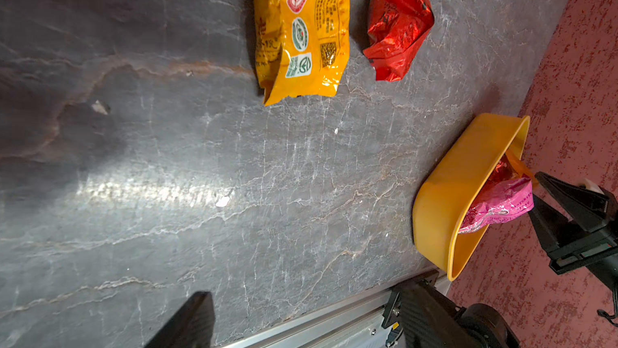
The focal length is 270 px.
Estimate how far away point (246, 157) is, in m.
0.171
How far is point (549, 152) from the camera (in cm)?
65.0
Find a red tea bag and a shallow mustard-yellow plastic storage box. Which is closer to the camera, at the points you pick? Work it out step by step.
Red tea bag: pixel (399, 15), depth ~ 18.0 cm
Shallow mustard-yellow plastic storage box: pixel (494, 133), depth ~ 38.6 cm
Depths: 18.0 < 38.6
Closer: red tea bag
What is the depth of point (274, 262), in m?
0.221
